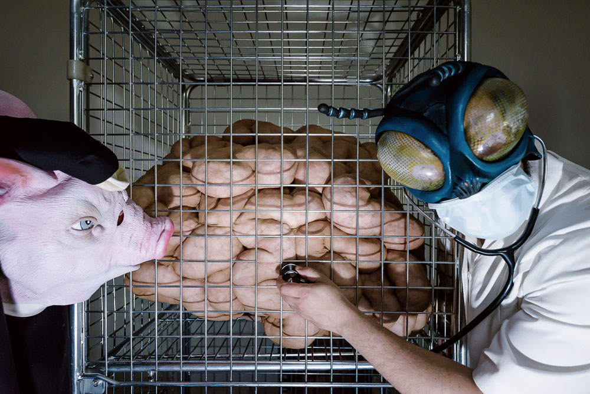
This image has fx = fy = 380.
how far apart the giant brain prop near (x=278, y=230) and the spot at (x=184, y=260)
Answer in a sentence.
The distance of the giant brain prop near (x=278, y=230) from the spot at (x=184, y=260) is about 22.6 cm.
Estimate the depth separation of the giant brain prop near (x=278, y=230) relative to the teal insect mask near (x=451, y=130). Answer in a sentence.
Along the optical axis, the giant brain prop near (x=278, y=230) is offset behind the teal insect mask near (x=451, y=130) by 27.2 cm.
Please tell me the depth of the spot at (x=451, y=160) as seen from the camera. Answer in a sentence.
The estimated depth of the spot at (x=451, y=160) from the camera is 60.7 cm.
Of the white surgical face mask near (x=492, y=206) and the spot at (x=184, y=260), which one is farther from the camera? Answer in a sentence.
Between the spot at (x=184, y=260) and the white surgical face mask near (x=492, y=206), the one lying at greater depth is the spot at (x=184, y=260).
